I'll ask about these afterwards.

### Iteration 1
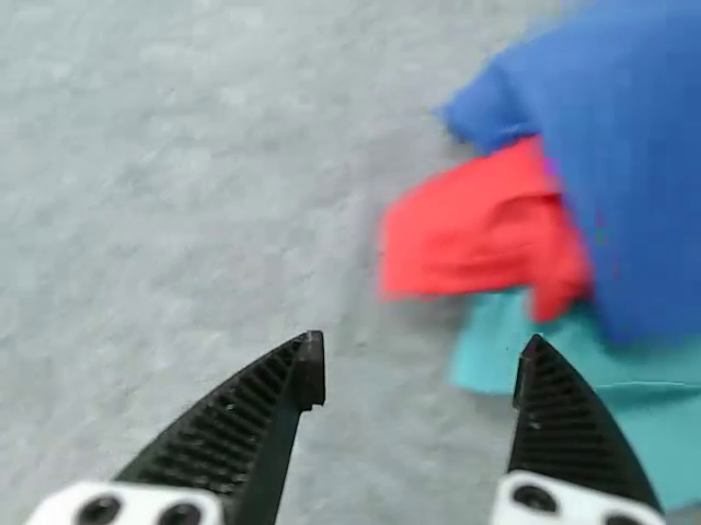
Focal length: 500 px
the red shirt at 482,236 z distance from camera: 20 cm
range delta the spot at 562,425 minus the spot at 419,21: -17 cm
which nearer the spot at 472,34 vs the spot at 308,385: The spot at 308,385

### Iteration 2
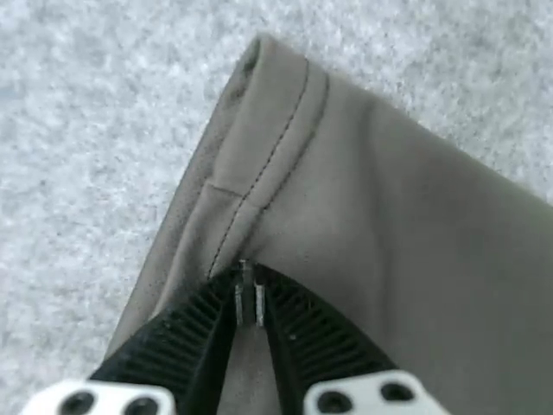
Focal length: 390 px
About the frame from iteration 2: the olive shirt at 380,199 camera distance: 12 cm
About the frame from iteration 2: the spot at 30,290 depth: 11 cm

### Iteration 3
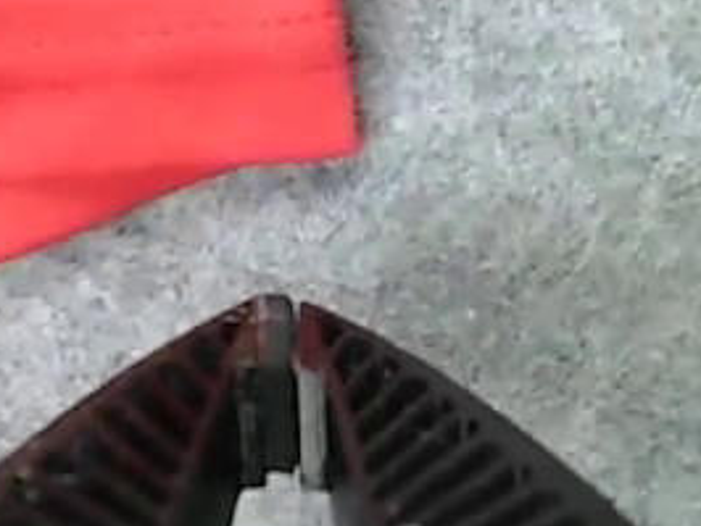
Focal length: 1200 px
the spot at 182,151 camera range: 14 cm
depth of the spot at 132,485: 10 cm
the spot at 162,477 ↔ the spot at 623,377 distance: 7 cm

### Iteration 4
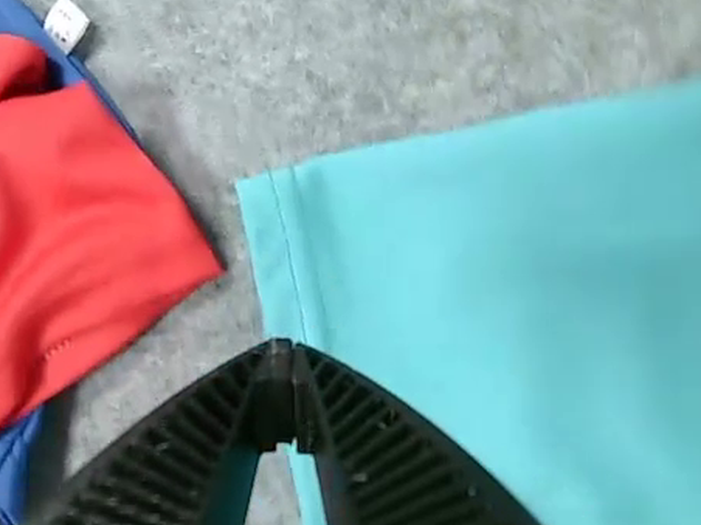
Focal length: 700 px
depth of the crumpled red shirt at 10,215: 21 cm
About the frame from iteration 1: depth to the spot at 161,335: 25 cm
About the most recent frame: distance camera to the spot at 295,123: 23 cm
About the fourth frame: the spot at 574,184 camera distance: 21 cm
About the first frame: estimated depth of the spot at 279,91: 27 cm
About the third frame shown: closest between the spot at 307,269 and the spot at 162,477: The spot at 162,477
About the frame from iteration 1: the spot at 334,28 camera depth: 27 cm
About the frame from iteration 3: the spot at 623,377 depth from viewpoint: 15 cm
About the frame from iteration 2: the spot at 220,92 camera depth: 11 cm
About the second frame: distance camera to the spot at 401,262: 12 cm
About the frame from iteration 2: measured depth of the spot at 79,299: 11 cm
